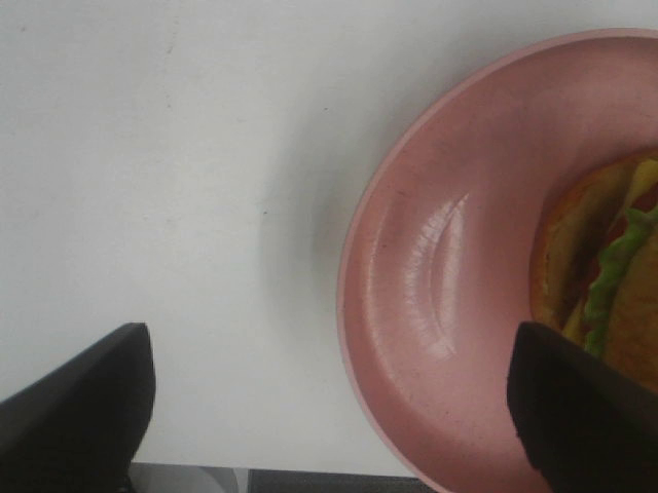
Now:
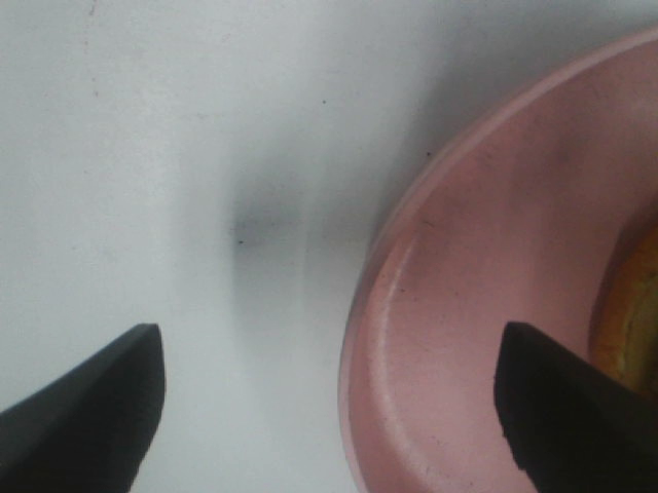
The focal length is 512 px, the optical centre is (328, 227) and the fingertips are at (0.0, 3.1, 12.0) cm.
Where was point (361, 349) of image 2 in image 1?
[353, 291]
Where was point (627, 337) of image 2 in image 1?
[547, 266]
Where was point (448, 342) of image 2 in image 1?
[421, 288]
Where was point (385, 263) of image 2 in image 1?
[370, 222]
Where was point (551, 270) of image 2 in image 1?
[498, 223]
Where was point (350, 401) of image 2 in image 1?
[346, 334]
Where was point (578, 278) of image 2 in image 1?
[519, 228]
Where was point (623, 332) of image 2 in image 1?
[544, 263]
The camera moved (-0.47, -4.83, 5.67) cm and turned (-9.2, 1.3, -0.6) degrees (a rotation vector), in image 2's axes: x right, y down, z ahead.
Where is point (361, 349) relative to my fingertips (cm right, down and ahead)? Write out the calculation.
Match in image 1: (353, 291)
Lens distortion: small
Without the rotation = (353, 291) rotated by (9.2, -1.3, 0.6) degrees = (341, 209)
Disparity in y = 209 - 349 = -140 px
Pixels from centre = 209 - 227 = -18 px
Depth = (focal length × move down - pixels from centre × move ahead) / disparity = (512 × (-4.83) - (-18) × 5.67) / (-140) = (-2472.96 - (-102.06)) / (-140) = -2370.9 / (-140) = 16.9 cm
Right of the camera = (x - centre x) × depth / focal length = (361 - 328) × 16.9 / 512 = 1.1 cm
Down from the camera = (y - centre y) × depth / focal length = (349 - 227) × 16.9 / 512 = 4.0 cm
Offset = (right, down, depth) - fingertips = (1.1, 4.0, 16.9) - (0.0, 3.1, 12.0) = (1.1, 0.9, 4.9) cm
Would the fingertips close on that exact spot? no
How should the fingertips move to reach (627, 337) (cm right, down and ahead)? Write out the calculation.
Match in image 1: (547, 266)
Lens distortion: small
Without the rotation = (547, 266) rotated by (9.2, -1.3, 0.6) degrees = (533, 186)
Disparity in y = 186 - 337 = -151 px
Pixels from centre = 186 - 227 = -41 px
Depth = (focal length × move down - pixels from centre × move ahead) / disparity = (512 × (-4.83) - (-41) × 5.67) / (-151) = (-2472.96 - (-232.47)) / (-151) = -2240.49 / (-151) = 14.8 cm
Right of the camera ≈ 8.5 cm
Down from the camera ≈ 3.1 cm
Offset = (right, down, depth) - fingertips = (8.5, 3.1, 14.8) - (0.0, 3.1, 12.0) = (8.5, 0.0, 2.8) cm
Would the fingertips close on that exact spot? no
